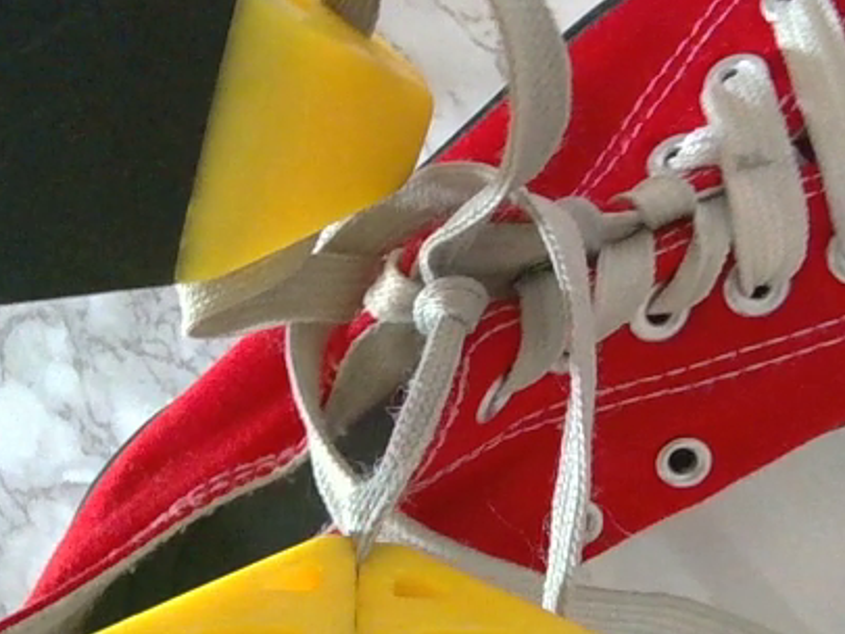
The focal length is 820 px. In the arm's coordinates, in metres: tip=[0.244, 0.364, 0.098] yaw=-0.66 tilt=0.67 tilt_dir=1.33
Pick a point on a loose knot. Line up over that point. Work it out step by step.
Loose knot: at (441, 297)
Where the gripper would land: (430, 540)
Offset right in the image ≈ 0.007 m
Offset up in the image ≈ 0.035 m
Image right, in the arm's axes = (cos(yaw), sin(yaw)) = (cos(-0.66), sin(-0.66)) = (0.790, -0.613)
Image up, in the arm's axes = (-sin(yaw), cos(yaw)) = (0.613, 0.790)
Move = offset right * image right + offset up * image up = 0.007 * (0.790, -0.613) + 0.035 * (0.613, 0.790) = (0.027, 0.023) m
Target = tip + move = (0.244, 0.364) + (0.027, 0.023) = (0.271, 0.387) m
Length of the move = sqrt(0.027^2 + 0.023^2) = 0.035 m
Lined up before the move (within 0.02 m)? 0.035 >= 0.02, so no
